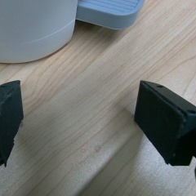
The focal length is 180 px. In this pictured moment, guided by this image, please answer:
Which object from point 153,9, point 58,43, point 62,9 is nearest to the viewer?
point 62,9

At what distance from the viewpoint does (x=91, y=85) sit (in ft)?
0.384

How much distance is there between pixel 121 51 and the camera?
0.441 feet

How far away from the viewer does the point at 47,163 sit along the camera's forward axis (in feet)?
0.300

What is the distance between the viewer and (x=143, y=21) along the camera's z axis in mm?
152

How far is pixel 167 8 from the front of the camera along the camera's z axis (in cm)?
16.4

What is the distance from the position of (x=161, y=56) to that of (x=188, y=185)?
0.084 metres

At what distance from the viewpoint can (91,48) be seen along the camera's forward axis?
131 millimetres

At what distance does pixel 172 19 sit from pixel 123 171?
130 mm

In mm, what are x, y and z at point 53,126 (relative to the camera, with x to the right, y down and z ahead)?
(-26, 17, 101)

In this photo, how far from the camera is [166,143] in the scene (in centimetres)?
8.1

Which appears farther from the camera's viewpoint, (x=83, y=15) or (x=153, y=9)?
(x=153, y=9)

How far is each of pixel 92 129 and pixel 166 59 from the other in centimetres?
7.7

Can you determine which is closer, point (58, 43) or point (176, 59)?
point (58, 43)

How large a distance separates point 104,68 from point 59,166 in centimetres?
7.0

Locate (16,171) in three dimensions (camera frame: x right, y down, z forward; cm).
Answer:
(-4.2, 3.8, 8.7)

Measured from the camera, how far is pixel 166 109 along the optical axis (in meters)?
0.081
